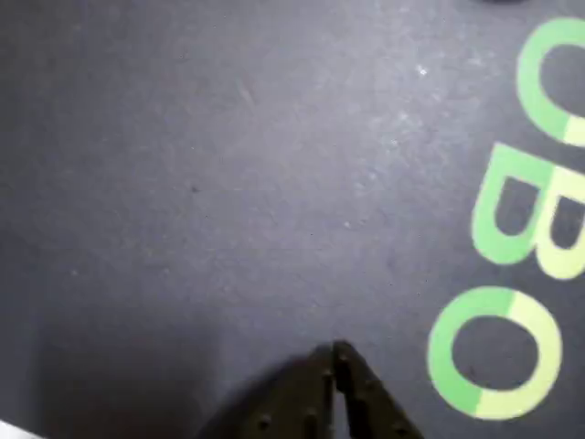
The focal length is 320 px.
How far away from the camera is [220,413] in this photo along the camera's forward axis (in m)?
0.10

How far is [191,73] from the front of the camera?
0.307 ft

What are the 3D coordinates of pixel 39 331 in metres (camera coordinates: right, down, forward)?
(-0.075, 0.032, 0.094)

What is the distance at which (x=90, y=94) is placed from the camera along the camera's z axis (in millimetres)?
92

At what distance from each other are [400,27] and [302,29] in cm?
3.0

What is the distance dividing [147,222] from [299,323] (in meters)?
0.06

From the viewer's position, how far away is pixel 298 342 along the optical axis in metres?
0.10

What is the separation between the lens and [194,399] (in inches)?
3.89

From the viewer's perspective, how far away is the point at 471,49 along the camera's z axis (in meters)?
0.10

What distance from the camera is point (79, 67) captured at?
0.299 feet

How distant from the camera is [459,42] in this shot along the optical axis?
0.10 metres

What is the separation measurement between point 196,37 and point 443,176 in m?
0.09

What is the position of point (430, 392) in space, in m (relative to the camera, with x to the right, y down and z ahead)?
(0.046, 0.056, 0.105)

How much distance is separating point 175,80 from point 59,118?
3.5 centimetres

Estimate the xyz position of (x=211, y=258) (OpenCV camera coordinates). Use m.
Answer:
(-0.024, 0.011, 0.097)

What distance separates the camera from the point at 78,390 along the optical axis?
3.78 inches

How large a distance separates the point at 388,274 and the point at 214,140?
0.224ft

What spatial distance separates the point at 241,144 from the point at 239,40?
1.19 inches
